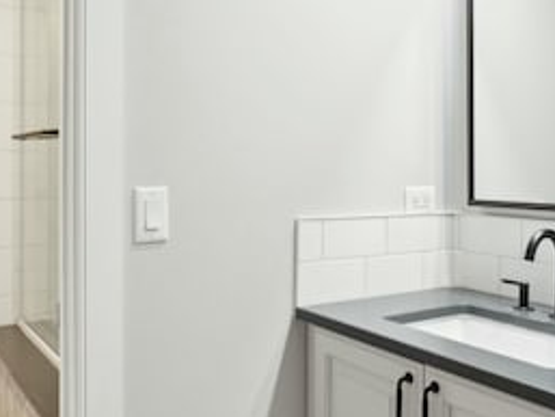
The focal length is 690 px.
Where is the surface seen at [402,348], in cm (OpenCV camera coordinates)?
(26, 29, 143)

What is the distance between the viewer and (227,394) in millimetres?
1671

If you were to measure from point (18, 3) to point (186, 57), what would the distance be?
181cm

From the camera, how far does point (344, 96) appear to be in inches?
71.2

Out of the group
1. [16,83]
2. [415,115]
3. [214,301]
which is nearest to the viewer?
[214,301]

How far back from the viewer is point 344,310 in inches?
68.6

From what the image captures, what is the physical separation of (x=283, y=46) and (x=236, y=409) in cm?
89

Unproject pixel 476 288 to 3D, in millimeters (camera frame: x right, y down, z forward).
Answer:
(579, 228, 1994)

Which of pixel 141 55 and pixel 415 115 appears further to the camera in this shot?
pixel 415 115

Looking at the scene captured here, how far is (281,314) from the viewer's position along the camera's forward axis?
174 cm

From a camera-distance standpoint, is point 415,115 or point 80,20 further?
point 415,115

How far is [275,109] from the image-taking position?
1.69 m

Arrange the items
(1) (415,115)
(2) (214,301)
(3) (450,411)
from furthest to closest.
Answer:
(1) (415,115)
(2) (214,301)
(3) (450,411)

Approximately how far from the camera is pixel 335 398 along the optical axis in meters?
1.69

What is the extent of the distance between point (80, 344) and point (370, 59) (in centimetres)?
103

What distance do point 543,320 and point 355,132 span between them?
66 cm

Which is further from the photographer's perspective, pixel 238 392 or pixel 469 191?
pixel 469 191

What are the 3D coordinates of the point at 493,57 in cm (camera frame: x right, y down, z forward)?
(62, -43, 191)

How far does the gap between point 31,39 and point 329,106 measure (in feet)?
5.85

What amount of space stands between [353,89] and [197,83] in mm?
458

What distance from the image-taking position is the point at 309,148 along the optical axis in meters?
1.76

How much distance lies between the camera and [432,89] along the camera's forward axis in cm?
197

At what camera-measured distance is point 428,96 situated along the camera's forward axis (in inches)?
77.4
